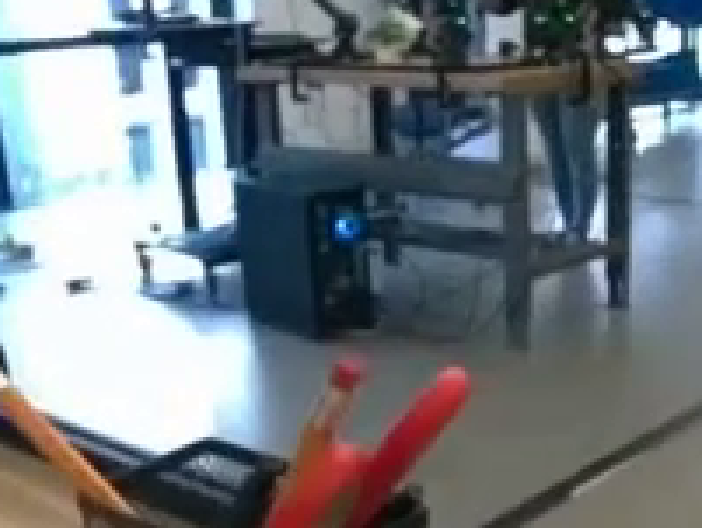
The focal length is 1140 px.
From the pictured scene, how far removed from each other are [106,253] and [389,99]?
1187 mm

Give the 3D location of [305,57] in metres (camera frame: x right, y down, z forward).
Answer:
(-0.117, -0.597, 3.502)

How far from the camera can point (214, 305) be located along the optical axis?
12.071 ft

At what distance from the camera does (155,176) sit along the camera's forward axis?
4.55 metres

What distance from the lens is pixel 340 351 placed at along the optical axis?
3156 mm

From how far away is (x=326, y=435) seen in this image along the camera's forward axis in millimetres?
271

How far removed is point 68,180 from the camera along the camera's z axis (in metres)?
4.52

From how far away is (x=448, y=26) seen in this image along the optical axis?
333.8 centimetres

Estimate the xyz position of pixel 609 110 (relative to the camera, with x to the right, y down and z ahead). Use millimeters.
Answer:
(785, -460, 3428)

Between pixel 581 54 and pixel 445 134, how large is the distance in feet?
1.70

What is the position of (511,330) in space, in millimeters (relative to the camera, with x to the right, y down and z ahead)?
(467, 192, 3245)

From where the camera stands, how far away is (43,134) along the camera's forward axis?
4460 millimetres

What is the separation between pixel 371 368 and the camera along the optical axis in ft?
10.00

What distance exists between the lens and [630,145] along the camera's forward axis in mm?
3503

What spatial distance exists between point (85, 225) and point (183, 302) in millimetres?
737

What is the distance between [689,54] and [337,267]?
81.34 inches
